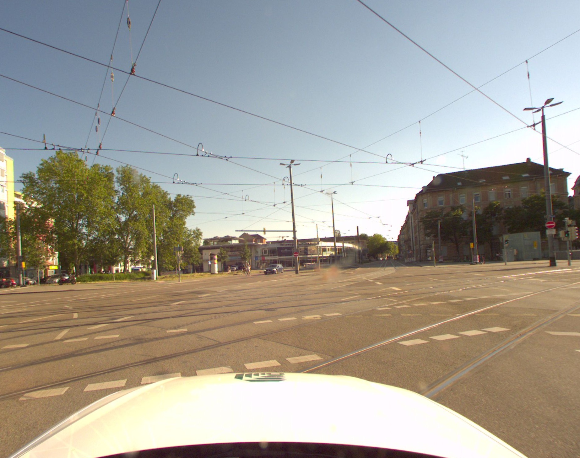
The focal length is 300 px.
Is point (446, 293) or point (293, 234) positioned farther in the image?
point (293, 234)

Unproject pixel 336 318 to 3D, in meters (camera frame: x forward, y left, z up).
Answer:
(7.93, -1.15, -2.31)

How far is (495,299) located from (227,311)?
8535 millimetres

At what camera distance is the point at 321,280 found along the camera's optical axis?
24.6 meters

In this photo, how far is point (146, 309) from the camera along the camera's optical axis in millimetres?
10785

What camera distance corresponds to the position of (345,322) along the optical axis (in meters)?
7.40

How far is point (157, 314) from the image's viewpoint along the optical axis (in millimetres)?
9556

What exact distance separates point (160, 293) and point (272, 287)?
7.14 m

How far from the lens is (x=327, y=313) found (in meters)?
8.73

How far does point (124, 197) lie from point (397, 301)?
48.5 meters

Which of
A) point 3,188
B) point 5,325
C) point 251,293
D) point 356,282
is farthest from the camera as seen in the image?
point 3,188

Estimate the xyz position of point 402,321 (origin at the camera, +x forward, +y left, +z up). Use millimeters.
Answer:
(7287, -2569, -2148)

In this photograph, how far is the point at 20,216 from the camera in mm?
41492

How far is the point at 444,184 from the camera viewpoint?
72.6 m

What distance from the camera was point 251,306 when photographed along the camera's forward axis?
10.8 m

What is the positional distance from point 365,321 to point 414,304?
3069 millimetres

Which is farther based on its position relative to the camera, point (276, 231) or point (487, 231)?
point (487, 231)

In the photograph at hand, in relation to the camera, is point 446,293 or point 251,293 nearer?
point 446,293

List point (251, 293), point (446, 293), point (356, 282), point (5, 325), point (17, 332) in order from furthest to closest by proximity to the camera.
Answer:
point (356, 282) > point (251, 293) > point (446, 293) > point (5, 325) > point (17, 332)

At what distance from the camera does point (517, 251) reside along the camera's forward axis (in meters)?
49.1

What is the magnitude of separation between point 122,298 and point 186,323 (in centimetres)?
1079

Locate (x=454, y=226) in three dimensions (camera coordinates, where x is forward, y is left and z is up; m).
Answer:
(61.21, -30.11, 0.09)

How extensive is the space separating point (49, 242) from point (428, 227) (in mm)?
66775
